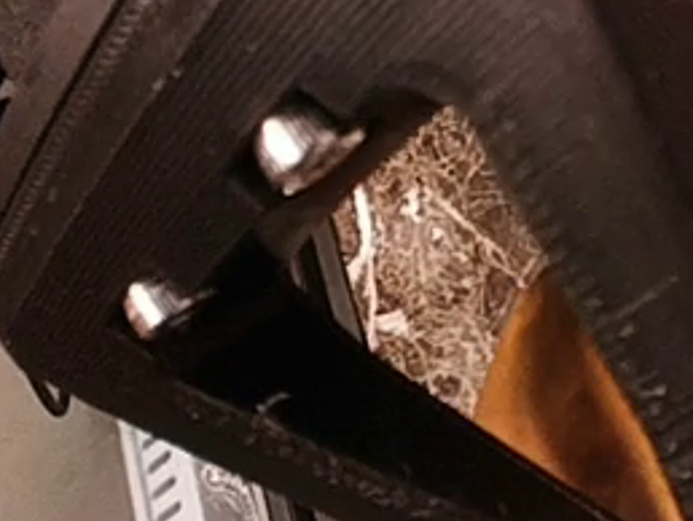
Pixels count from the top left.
Relative to the camera, the spot at (1, 71) sits at a depth of 0.078m.
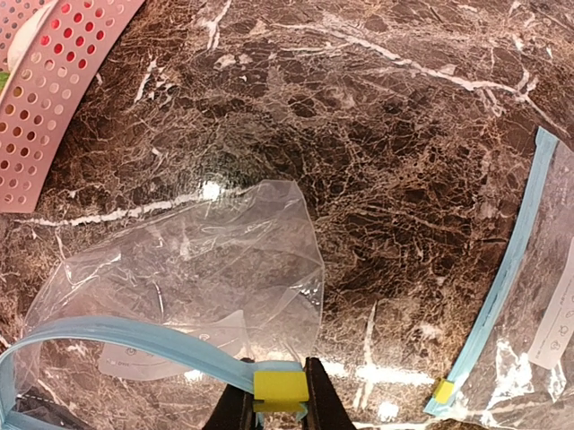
Relative to the camera, the spot at (265, 88) sits at a depth of 0.193m.
